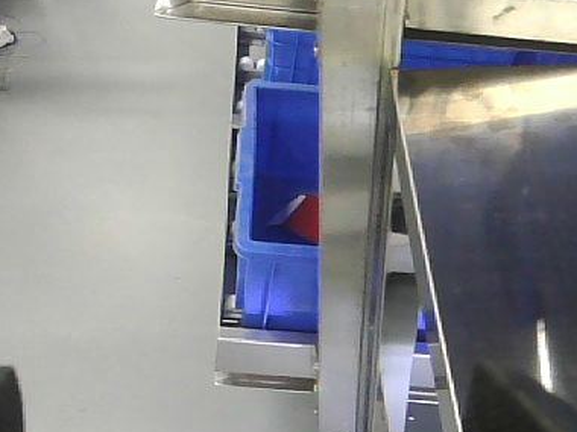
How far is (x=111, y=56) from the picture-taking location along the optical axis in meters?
2.14

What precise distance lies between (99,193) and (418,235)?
132.3 centimetres

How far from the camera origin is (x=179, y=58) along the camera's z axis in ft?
6.98

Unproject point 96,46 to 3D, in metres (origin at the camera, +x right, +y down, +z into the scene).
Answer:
(-0.562, -0.498, 2.181)

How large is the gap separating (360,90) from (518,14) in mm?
130

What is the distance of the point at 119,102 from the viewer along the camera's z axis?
196.5 cm

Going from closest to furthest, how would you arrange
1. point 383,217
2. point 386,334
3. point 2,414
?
point 2,414, point 383,217, point 386,334

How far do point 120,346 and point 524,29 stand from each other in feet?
3.25

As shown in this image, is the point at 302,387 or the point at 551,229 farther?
the point at 302,387

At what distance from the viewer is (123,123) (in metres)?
1.89

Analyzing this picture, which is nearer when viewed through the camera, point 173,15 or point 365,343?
point 173,15

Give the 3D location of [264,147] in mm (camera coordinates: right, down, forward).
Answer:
(-37, -106, 1164)

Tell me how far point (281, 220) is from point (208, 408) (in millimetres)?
388

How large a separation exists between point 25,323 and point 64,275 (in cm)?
13.5

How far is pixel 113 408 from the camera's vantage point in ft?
4.16

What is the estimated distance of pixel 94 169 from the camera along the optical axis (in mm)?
1758

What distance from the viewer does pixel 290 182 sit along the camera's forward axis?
1178 mm

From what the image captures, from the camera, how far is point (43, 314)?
142.3 cm

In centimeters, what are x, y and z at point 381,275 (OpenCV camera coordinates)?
(8.7, 5.5, 70.3)

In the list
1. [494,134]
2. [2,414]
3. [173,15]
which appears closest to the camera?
[2,414]

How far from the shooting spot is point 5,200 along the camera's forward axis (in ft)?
5.49

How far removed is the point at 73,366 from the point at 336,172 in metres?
0.85

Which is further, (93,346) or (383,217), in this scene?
(93,346)
